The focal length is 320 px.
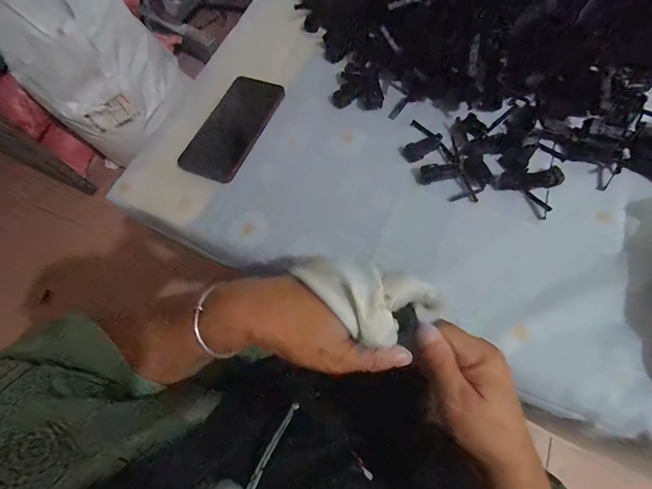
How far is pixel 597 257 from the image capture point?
33.0 cm

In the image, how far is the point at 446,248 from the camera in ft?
1.146

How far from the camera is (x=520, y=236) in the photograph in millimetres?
351

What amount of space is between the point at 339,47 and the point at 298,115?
135mm

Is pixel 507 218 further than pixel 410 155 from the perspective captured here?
No

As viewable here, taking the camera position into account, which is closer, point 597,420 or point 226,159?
point 597,420

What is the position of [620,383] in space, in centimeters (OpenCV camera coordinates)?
(25.9, 12.2, 28.2)

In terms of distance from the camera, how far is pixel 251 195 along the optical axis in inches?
15.08

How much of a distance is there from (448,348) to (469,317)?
88 millimetres

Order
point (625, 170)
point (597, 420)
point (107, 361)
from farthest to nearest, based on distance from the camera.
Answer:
point (625, 170)
point (597, 420)
point (107, 361)

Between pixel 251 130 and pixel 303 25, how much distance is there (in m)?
0.208

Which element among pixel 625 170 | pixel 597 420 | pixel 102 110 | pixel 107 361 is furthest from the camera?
pixel 102 110

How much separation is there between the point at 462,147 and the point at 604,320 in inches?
8.97

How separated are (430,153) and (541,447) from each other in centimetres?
74.6

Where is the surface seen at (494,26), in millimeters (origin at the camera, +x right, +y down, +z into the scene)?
(207, -268, 394)

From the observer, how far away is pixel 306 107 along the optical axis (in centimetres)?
43.1

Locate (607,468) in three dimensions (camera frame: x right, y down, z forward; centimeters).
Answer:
(65.7, 52.3, 74.9)

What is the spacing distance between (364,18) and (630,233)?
0.423 metres

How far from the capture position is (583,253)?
0.334 metres

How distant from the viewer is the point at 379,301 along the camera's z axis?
8.69 inches

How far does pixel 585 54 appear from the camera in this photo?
38.8 centimetres

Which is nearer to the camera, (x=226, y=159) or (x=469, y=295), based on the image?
(x=469, y=295)

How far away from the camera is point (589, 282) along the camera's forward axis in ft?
1.052
